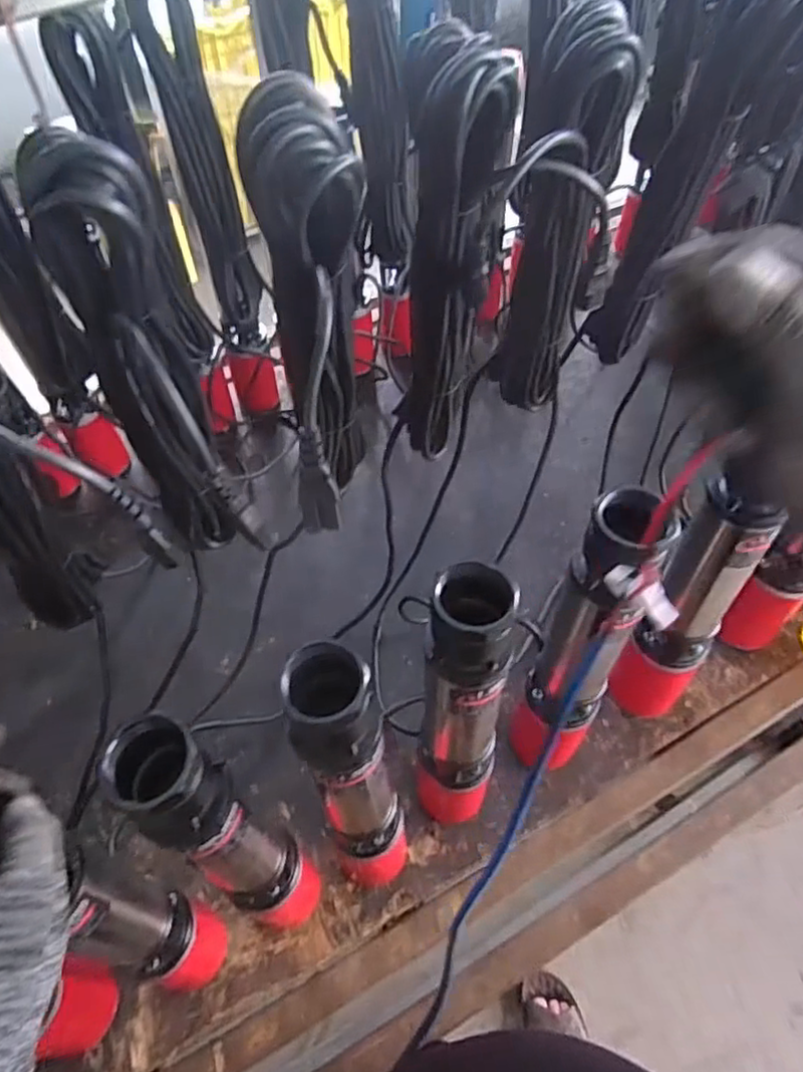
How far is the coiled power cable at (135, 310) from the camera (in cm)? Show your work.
Opposite edges: (58, 124), (195, 548)
Real size ~ 30.1 cm
Size in the image = sqrt((195 - 58)**2 + (548 - 124)**2) = 446 px
Focal length ~ 650 px
Distance from the camera = focal length * real size / size in the image = 650 * 30.1 / 446 = 43.9 cm
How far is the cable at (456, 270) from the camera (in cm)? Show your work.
Opposite edges: (486, 35), (414, 451)
Real size ~ 32.4 cm
Size in the image = sqrt((486 - 414)**2 + (451 - 35)**2) = 422 px
Distance from the camera = focal length * real size / size in the image = 650 * 32.4 / 422 = 49.9 cm
